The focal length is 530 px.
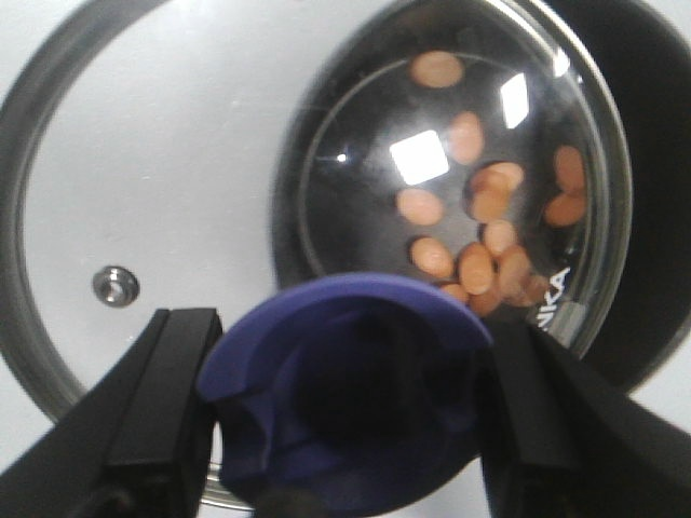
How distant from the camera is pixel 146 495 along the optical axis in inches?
3.12

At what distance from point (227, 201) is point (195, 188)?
1.6cm

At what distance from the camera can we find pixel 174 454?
0.078 metres

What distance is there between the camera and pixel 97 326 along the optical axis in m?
0.259

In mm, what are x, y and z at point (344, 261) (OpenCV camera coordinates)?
(-1, 12, 267)

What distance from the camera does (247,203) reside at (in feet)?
0.857

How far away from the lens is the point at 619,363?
9.89 inches

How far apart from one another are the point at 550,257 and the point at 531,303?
0.026 meters

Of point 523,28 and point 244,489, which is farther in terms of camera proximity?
point 523,28

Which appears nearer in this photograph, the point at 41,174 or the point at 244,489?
the point at 244,489

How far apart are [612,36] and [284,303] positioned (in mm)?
184

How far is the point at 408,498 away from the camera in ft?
0.356

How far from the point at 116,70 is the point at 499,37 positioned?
17.7cm

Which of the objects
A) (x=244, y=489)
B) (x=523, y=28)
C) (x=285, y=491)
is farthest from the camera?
(x=523, y=28)

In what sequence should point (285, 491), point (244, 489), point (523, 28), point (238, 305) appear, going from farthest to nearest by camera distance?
point (238, 305), point (523, 28), point (244, 489), point (285, 491)

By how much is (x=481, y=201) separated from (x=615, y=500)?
201mm

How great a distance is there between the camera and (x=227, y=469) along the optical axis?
10.2 cm

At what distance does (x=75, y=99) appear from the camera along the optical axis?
0.246 meters

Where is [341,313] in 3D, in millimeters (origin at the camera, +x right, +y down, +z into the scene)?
(-1, 15, 103)

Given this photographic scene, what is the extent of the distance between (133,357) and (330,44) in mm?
197

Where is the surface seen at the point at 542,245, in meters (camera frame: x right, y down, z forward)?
(0.100, 0.004, 0.272)

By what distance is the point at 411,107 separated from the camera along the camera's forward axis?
258 millimetres

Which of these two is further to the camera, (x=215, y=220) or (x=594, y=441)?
(x=215, y=220)
